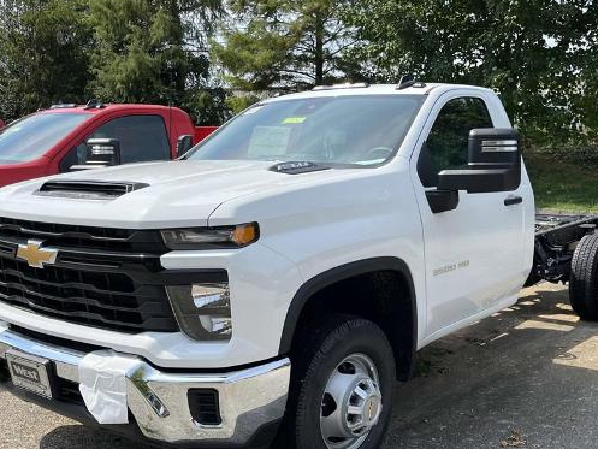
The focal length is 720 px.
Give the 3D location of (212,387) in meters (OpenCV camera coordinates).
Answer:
(-0.35, 0.65, 2.90)

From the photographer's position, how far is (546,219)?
7.24m

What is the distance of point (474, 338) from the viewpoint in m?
6.23

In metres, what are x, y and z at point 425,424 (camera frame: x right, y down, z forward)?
(0.77, 1.21, 4.35)

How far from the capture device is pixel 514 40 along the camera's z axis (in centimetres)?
1748

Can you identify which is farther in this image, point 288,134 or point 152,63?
point 152,63

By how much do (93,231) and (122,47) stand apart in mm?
29556

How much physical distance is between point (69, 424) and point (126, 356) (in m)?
1.60

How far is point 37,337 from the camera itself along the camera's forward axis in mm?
3497

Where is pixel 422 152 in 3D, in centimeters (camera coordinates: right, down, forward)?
(70, -41, 411)

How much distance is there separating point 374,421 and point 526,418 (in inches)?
53.0

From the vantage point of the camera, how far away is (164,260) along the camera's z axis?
2930 millimetres

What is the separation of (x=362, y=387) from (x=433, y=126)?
1629 mm

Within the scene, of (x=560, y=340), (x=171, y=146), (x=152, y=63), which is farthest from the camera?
(x=152, y=63)

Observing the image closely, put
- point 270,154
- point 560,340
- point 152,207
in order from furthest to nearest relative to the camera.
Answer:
point 560,340 > point 270,154 > point 152,207

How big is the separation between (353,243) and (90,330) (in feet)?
4.10

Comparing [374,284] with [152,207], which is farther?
[374,284]

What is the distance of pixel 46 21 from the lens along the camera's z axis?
102 ft

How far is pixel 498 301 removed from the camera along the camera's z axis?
4924 millimetres

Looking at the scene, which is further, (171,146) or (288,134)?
(171,146)

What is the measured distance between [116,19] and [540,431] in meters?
29.5

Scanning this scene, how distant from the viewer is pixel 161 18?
29543 mm

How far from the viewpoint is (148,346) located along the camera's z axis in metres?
2.97
